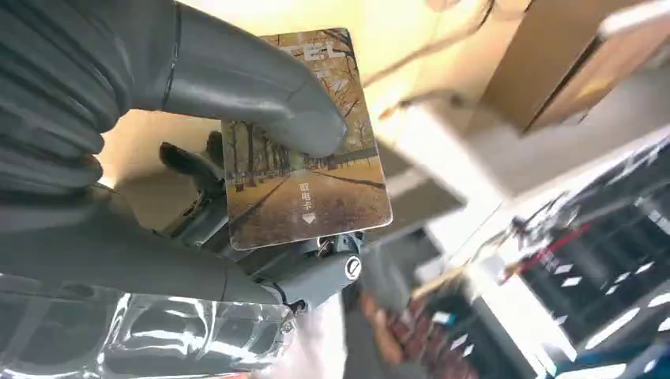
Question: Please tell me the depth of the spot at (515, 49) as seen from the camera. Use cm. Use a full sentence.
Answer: In this image, the depth of the spot at (515, 49) is roughly 59.0 centimetres.

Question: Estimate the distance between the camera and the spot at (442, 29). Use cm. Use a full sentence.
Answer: The spot at (442, 29) lies at roughly 48.5 centimetres from the camera.

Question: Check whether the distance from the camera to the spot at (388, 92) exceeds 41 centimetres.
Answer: Yes.

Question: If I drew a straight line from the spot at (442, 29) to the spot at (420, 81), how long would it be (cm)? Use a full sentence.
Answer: In the real scene, the spot at (442, 29) and the spot at (420, 81) are separated by 9.2 centimetres, point to point.

